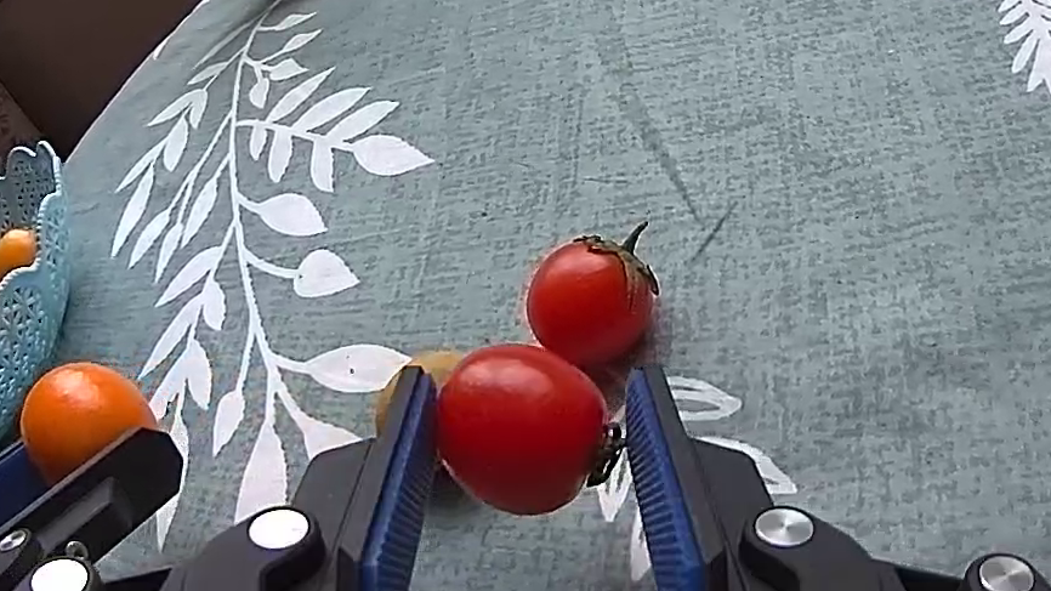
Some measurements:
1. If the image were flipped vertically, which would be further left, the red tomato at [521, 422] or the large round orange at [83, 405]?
The large round orange.
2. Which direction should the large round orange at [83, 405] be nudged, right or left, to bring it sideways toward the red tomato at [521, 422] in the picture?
Right.
